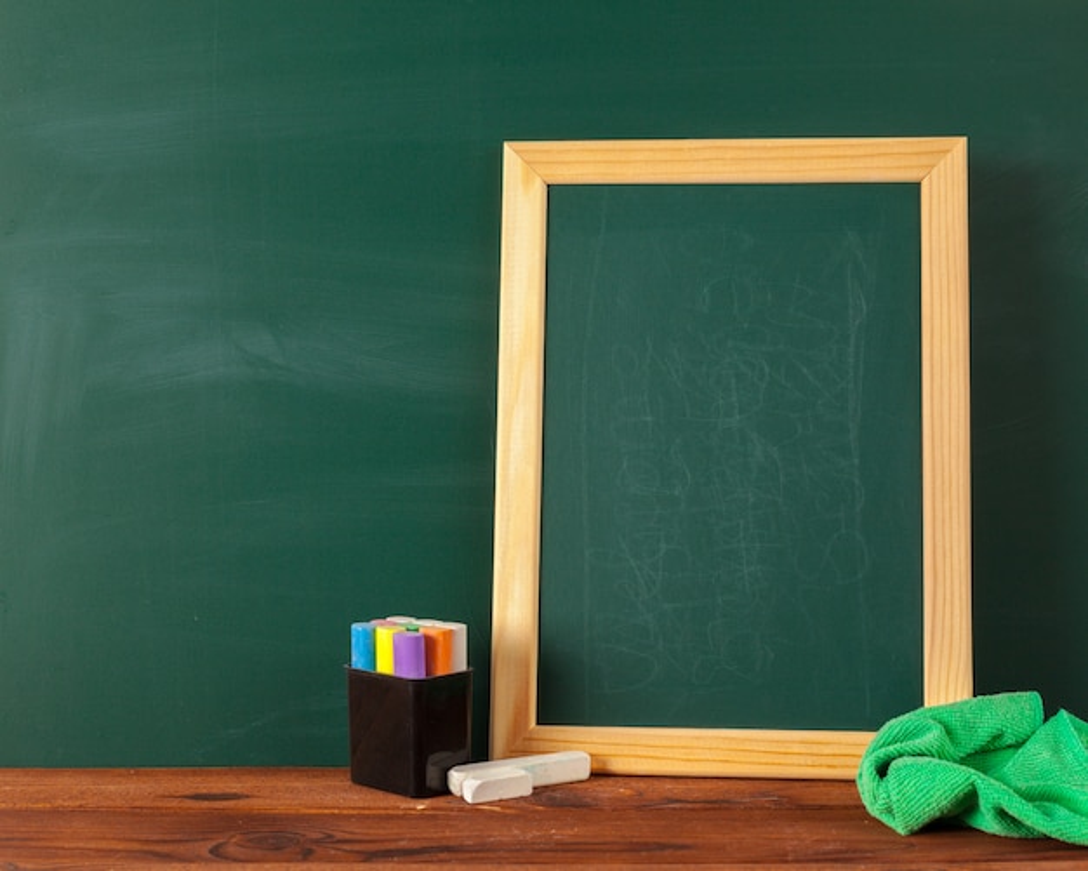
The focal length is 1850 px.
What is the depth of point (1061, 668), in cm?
103.7
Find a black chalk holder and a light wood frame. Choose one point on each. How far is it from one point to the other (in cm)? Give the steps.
Black chalk holder: at (409, 731), depth ≈ 96.4 cm
Light wood frame: at (527, 440), depth ≈ 102.5 cm
Gap across the image ≈ 16.3 cm
Depth gap = 102.5 - 96.4 = 6.1 cm
Straight-line distance = sqrt(gap across the image^2 + depth gap^2) = sqrt(16.3^2 + 6.1^2) = 17.4 cm
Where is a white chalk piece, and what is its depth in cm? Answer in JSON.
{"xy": [530, 765], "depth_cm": 98.5}
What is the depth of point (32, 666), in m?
1.053
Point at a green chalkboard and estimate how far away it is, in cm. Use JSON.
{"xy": [732, 456], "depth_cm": 102.1}
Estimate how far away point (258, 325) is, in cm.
105.4
